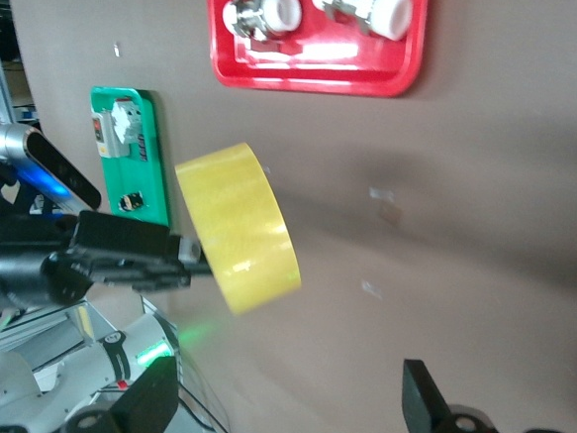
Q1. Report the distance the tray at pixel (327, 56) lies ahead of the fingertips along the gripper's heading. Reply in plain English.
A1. 31.5 cm ahead.

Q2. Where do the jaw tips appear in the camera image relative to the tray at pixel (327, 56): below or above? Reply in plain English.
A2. In the camera image, the jaw tips are below the tray at pixel (327, 56).

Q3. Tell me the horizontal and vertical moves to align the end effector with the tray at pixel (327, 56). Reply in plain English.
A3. Translate 2.3 cm right and 22.6 cm up.

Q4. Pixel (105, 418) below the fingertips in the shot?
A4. Yes.

